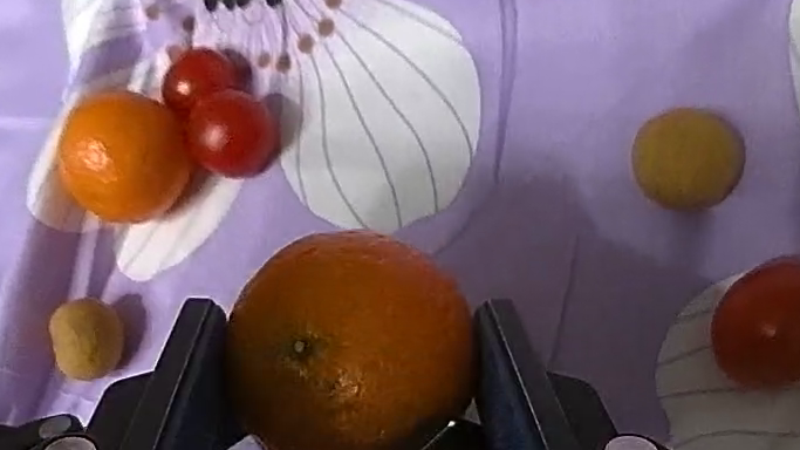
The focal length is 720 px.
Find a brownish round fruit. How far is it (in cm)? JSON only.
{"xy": [353, 335], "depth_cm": 10.0}
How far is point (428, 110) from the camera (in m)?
0.218
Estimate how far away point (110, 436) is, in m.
0.085
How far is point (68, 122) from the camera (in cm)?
22.7
